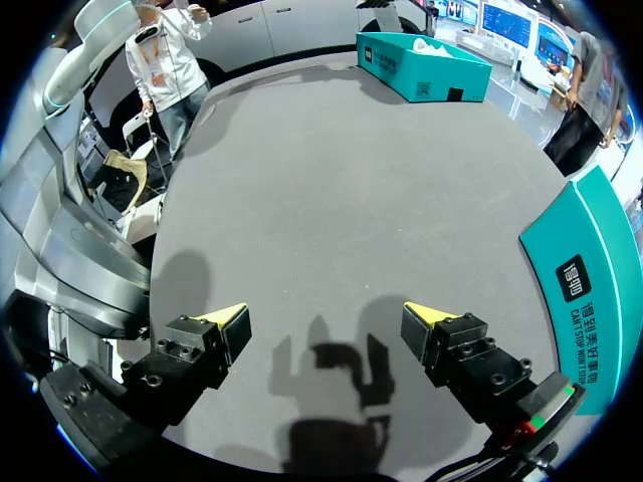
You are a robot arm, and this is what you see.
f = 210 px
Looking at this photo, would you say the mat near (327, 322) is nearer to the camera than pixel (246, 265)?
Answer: yes
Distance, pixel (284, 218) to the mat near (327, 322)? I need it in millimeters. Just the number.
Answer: 158
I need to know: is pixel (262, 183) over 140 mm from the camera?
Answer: yes
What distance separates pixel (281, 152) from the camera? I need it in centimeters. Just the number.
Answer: 38.1
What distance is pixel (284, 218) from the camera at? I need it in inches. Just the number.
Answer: 12.0
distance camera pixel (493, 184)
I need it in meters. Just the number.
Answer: 0.289
